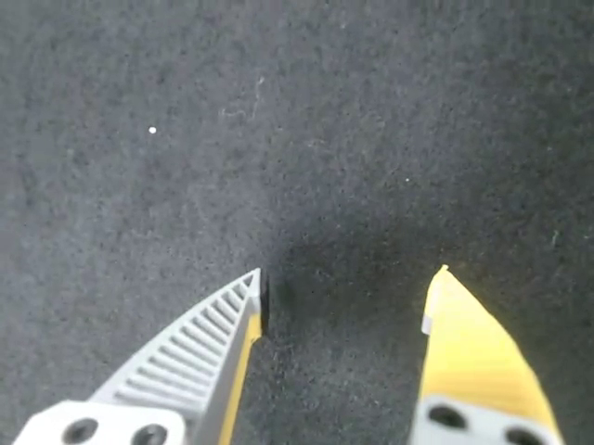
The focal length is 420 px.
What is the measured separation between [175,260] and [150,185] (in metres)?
0.025

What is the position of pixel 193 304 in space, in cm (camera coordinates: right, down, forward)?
(-3.0, 2.9, 13.8)

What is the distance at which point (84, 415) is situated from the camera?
73mm

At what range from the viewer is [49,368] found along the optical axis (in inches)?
5.79

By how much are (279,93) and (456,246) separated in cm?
7.1

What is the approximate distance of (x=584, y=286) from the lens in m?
0.128

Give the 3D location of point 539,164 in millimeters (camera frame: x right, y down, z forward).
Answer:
(74, -15, 123)

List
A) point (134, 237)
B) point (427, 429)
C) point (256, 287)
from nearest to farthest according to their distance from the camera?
point (427, 429) < point (256, 287) < point (134, 237)

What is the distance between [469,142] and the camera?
0.406 feet

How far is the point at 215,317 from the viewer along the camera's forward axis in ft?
0.343

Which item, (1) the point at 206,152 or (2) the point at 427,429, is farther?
(1) the point at 206,152

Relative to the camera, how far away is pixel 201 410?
0.255ft

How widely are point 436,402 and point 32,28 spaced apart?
0.489 feet

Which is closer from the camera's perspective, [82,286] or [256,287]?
[256,287]

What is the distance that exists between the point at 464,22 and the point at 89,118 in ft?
0.376

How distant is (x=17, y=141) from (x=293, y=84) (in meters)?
0.090

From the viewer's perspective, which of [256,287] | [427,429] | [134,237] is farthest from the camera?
[134,237]

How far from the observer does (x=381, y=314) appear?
134mm

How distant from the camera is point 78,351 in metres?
0.145

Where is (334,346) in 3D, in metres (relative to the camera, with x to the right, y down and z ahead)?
(0.015, 0.042, 0.136)

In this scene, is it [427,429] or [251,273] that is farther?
[251,273]

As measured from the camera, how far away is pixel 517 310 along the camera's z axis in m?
0.130

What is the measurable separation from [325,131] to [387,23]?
0.034 m
